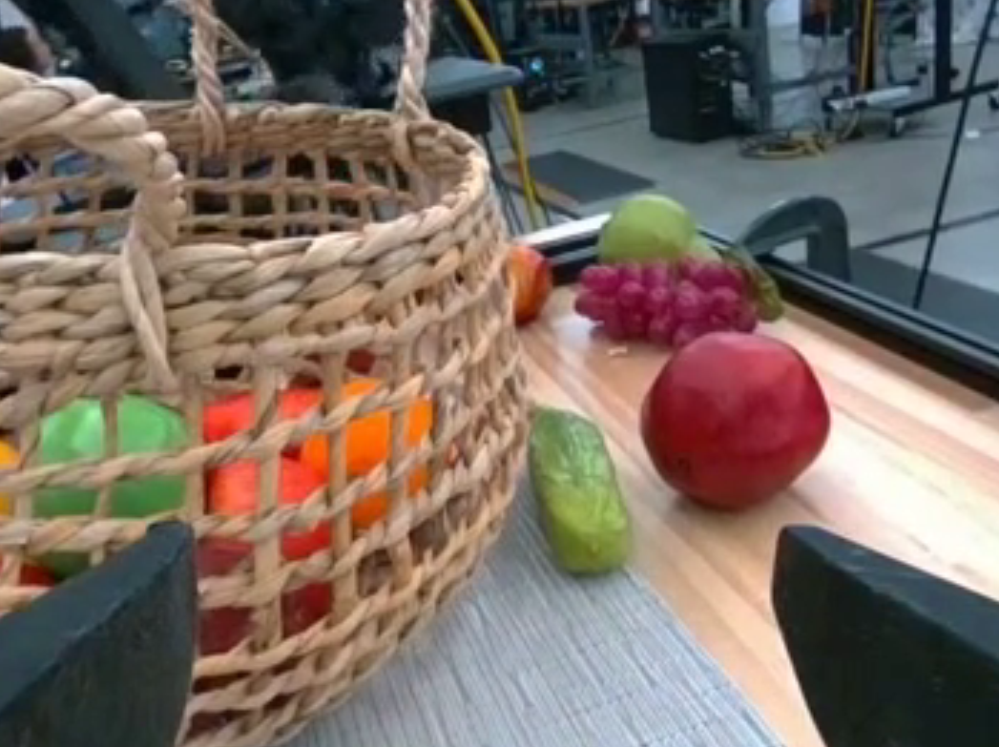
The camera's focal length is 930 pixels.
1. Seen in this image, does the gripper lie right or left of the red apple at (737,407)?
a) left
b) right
a
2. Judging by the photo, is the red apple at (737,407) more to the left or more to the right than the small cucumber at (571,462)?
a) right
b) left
a
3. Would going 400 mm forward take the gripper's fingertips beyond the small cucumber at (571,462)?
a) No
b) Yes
b
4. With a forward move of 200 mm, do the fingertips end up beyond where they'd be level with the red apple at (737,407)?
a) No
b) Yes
a
